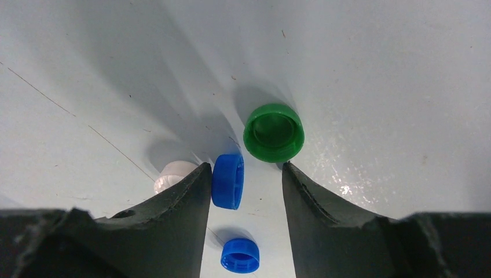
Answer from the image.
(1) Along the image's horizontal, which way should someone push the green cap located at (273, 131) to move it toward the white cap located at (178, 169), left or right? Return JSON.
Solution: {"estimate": "left"}
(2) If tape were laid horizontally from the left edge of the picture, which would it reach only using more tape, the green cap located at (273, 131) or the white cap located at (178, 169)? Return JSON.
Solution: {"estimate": "the green cap"}
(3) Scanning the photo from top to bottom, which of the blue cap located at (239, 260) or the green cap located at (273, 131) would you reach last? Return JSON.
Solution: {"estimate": "the blue cap"}
